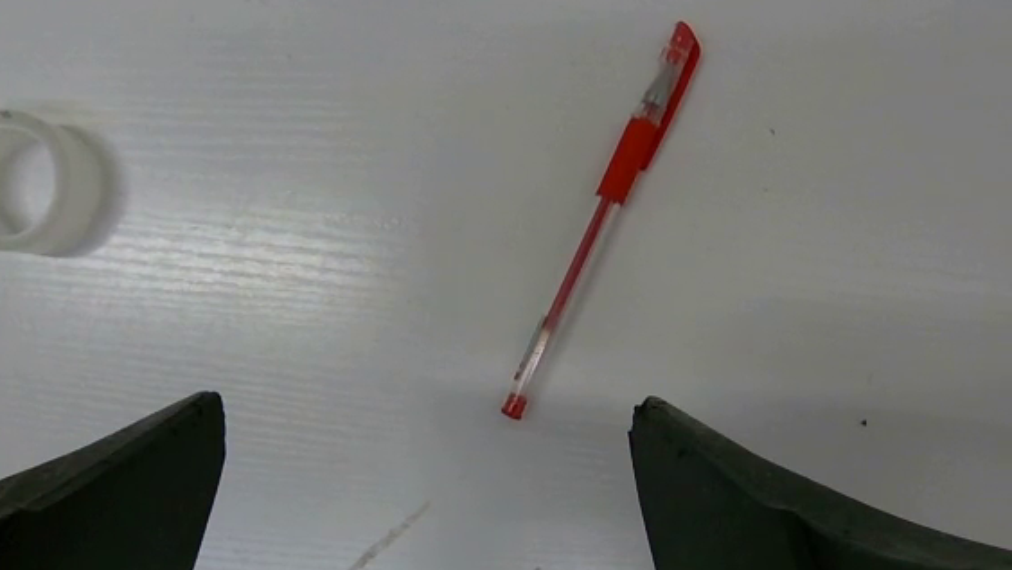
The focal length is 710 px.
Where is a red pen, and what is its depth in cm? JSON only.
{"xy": [646, 128], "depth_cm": 24.3}
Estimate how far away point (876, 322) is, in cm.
24.3
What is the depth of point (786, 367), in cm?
24.6
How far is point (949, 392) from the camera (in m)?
0.242
